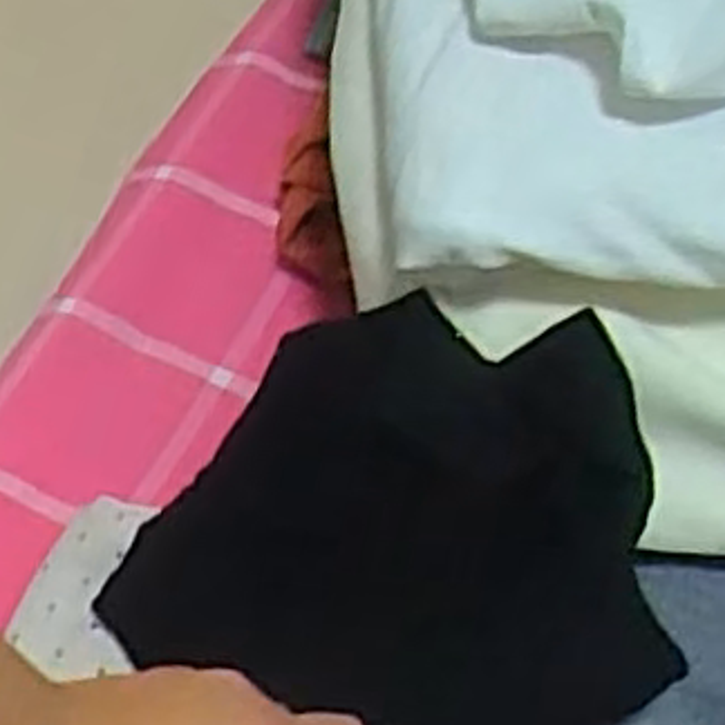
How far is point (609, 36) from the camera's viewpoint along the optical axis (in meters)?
0.605

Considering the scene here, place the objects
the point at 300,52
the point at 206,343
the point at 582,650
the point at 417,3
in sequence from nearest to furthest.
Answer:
the point at 582,650 < the point at 417,3 < the point at 206,343 < the point at 300,52

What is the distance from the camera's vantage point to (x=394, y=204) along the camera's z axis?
0.621m

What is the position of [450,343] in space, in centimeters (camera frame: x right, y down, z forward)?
(3.8, -0.8, 61.6)

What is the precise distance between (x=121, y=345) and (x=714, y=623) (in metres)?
0.339

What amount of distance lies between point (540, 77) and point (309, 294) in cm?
21.9

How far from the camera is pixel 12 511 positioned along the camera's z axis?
710mm

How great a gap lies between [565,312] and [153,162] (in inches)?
12.11

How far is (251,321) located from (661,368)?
258mm

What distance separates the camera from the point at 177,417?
2.532 ft

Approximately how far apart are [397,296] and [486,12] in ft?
0.423

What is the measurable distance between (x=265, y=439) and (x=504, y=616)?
13.2 cm

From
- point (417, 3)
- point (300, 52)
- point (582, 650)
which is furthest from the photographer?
point (300, 52)

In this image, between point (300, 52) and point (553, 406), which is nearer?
point (553, 406)

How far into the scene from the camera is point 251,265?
0.800 m

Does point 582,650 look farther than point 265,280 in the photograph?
No

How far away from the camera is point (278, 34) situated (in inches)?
34.41

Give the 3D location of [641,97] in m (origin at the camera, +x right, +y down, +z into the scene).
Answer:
(0.117, -0.112, 0.608)

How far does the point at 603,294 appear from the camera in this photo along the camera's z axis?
0.609 m

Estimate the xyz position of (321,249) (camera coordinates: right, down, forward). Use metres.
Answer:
(-0.023, -0.063, 0.792)

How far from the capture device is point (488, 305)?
632mm

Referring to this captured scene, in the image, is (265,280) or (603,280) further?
(265,280)

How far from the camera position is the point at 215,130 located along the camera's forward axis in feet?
2.778
